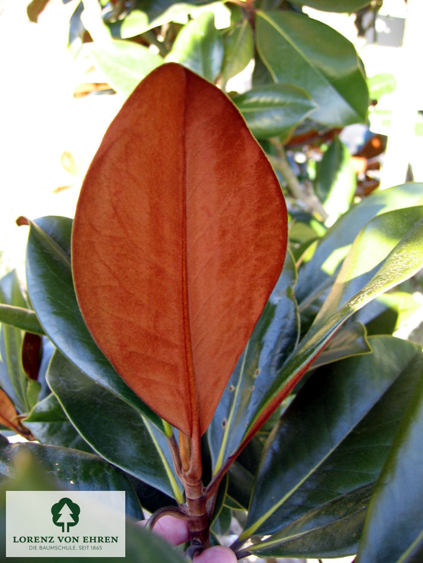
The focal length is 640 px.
> Find the depth of the rusty brown leaf underside.
1: 139 millimeters
2: 252 millimeters
2
> What's the 3D distance the rusty brown leaf underside at (176, 242) to pixel (212, 266)?
1: 9 millimeters
2: 19 millimeters
2
> If you measured straight from pixel (130, 224) to pixel (166, 217) with a ruler, what would you get? A rough figure will do.
14 millimeters.
> Estimate depth: pixel (130, 224).
1: 117 millimeters
2: 56 millimeters
3: 245 millimeters
3
> How far off is pixel (148, 291) from whoever took this picture?
1: 174 millimeters
2: 259 millimeters
2
> Please report the distance between the lens and pixel (212, 266).
1: 262 millimeters
2: 120 millimeters
3: 55 millimeters
1
